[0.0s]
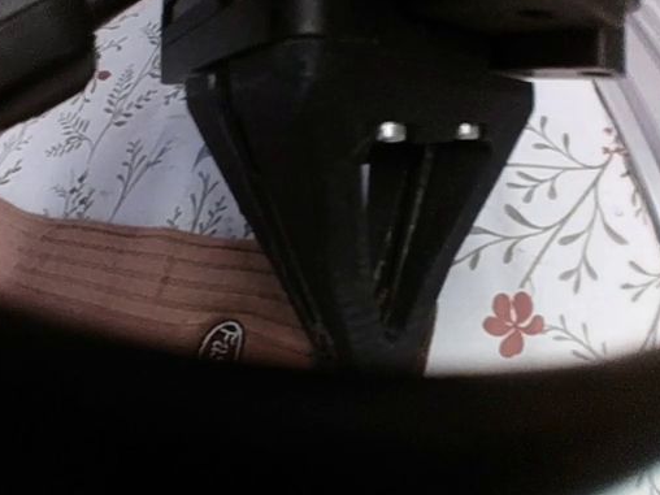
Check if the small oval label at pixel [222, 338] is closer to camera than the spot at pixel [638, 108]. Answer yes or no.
yes

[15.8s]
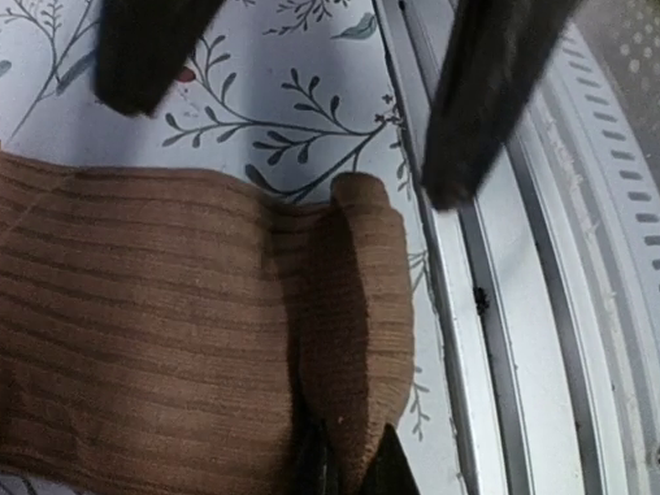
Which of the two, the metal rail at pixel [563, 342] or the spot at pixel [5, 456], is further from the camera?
metal rail at pixel [563, 342]

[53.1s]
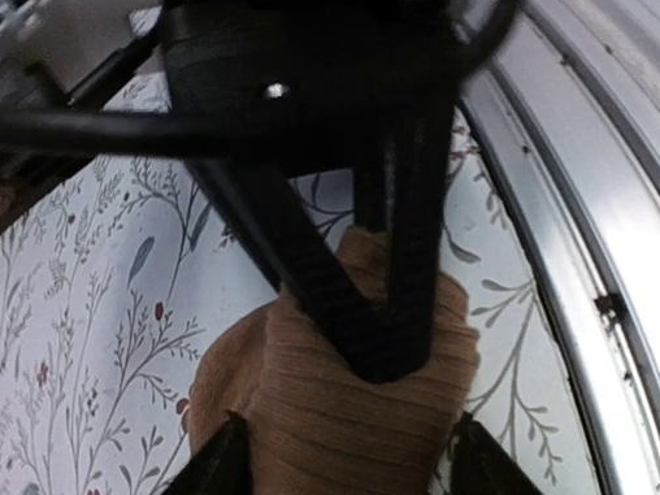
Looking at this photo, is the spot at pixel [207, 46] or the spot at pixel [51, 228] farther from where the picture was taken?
spot at pixel [51, 228]

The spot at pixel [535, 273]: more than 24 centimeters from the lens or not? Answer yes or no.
no

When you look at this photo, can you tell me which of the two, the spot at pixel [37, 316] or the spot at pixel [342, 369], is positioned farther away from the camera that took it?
spot at pixel [37, 316]

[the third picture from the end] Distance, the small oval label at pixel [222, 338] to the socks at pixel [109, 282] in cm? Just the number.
5.0

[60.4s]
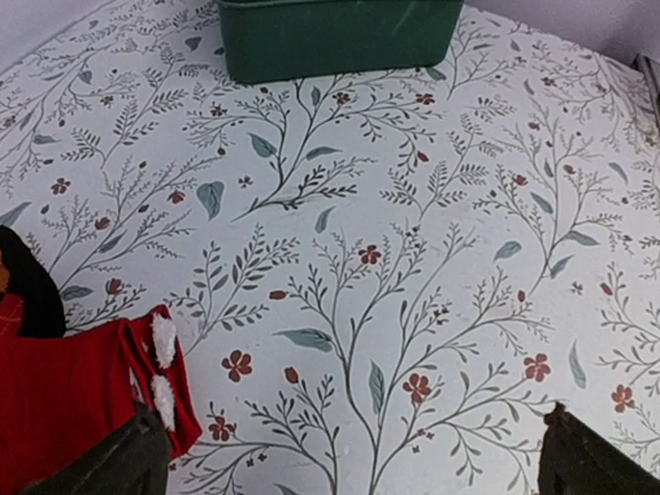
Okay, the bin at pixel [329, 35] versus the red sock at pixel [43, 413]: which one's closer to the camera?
red sock

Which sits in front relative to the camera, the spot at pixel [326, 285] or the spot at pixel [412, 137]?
spot at pixel [326, 285]

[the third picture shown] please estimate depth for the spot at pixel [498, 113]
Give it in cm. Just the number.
14.1

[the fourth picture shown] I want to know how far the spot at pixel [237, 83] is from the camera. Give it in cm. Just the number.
37.3

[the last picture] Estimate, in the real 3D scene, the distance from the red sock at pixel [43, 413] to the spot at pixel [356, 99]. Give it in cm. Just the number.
32.6

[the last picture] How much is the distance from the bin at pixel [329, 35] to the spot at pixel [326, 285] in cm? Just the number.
21.8

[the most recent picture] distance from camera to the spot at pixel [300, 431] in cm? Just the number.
20.8

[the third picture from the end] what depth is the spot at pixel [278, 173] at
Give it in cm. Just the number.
13.2

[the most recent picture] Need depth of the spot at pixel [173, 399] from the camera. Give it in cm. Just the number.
19.1

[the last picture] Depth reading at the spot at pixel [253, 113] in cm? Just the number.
34.8

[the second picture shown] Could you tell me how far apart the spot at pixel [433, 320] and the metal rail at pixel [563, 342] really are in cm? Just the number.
4.8

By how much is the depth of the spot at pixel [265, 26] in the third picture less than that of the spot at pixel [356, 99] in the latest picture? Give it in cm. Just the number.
28.5

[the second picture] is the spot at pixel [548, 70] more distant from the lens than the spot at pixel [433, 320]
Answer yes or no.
yes

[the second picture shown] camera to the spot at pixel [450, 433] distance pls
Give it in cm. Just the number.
11.1

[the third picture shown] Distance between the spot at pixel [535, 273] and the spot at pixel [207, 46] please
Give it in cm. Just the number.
10.3

